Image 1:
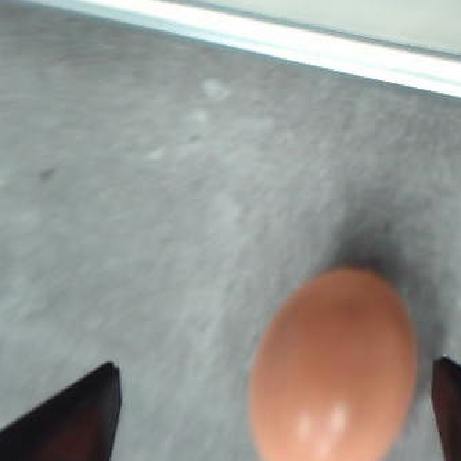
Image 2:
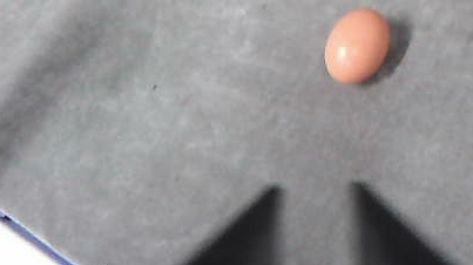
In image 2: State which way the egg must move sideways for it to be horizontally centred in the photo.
left
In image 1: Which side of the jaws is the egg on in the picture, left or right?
right
